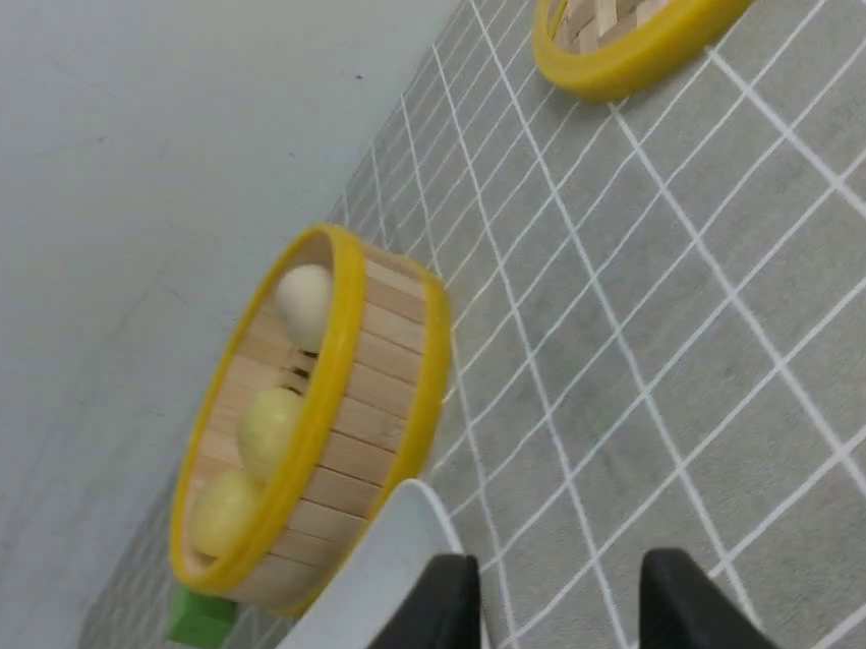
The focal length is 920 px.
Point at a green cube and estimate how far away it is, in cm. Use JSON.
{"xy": [201, 613], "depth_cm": 61.2}
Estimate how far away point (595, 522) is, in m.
0.328
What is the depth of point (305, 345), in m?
0.553
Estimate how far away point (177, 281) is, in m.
0.835
